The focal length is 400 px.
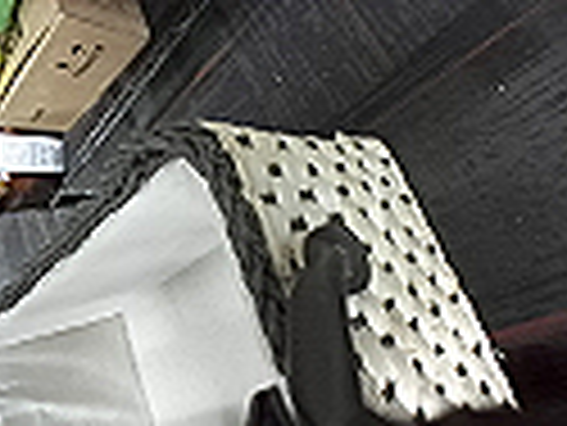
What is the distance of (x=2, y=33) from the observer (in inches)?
20.60

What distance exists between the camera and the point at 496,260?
553 mm

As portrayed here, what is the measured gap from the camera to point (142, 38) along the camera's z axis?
1.822 feet

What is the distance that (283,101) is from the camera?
70.0cm

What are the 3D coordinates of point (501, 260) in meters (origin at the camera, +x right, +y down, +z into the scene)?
(0.279, 0.062, 0.549)

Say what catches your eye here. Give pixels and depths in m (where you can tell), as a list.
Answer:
- cardboard box (70, 56): 0.521 m
- basket (238, 283)

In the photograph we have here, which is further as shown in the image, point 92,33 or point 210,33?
point 210,33

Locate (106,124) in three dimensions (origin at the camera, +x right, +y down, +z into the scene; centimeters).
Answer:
(-30.2, -15.2, 64.6)

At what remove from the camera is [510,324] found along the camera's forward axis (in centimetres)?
55.1

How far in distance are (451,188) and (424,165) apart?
4.8 centimetres

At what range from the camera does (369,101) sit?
2.047 feet

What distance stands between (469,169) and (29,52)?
0.614m

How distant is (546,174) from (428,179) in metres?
0.132

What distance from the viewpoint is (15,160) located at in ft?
2.117

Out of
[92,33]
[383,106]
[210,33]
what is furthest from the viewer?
[210,33]

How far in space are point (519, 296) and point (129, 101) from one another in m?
0.628

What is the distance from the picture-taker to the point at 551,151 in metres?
0.513

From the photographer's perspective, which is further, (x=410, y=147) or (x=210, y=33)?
(x=210, y=33)
